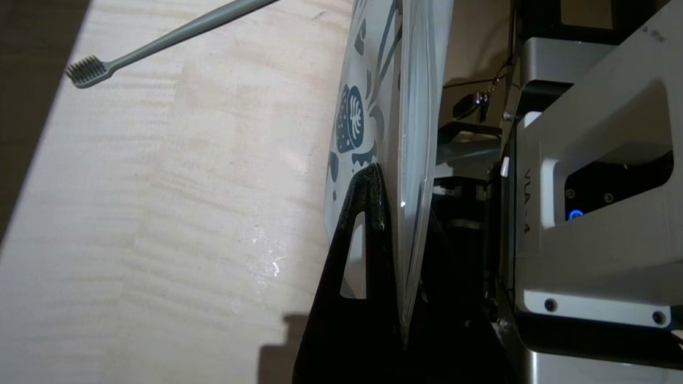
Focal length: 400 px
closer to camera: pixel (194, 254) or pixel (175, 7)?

pixel (194, 254)

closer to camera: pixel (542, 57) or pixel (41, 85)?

pixel (41, 85)

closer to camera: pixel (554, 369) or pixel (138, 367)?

pixel (138, 367)

